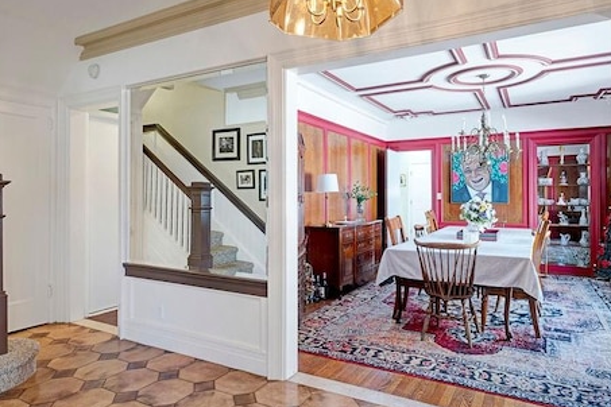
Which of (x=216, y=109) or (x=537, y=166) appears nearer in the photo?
(x=216, y=109)

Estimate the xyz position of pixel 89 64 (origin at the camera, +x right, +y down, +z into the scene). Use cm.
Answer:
(-204, -132, 404)

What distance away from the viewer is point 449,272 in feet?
12.1

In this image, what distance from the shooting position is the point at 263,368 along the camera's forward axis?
3040mm

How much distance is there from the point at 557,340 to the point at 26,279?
4899 mm

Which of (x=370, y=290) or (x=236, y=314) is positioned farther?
(x=370, y=290)

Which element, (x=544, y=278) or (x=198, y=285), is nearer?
(x=198, y=285)

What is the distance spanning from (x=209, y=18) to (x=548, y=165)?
6028 mm

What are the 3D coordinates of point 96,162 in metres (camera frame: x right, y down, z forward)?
(-2.24, -0.44, 4.60)

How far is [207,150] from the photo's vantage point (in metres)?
3.78

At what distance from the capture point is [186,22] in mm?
3363

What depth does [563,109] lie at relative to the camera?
665cm

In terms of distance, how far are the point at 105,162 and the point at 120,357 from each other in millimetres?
2221

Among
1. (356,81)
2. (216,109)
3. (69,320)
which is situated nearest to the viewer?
(216,109)

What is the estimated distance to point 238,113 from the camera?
136 inches

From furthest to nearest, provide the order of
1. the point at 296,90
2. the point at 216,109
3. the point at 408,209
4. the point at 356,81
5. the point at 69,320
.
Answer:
the point at 408,209, the point at 356,81, the point at 69,320, the point at 216,109, the point at 296,90

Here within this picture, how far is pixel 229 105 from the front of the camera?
11.4 ft

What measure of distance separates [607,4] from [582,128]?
5.47 m

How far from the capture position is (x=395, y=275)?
4132 millimetres

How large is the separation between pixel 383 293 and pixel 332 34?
13.4 ft

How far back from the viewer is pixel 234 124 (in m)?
3.51

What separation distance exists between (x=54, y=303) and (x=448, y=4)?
4390 mm

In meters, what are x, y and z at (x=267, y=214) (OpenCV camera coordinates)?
(-0.26, 0.08, 3.01)
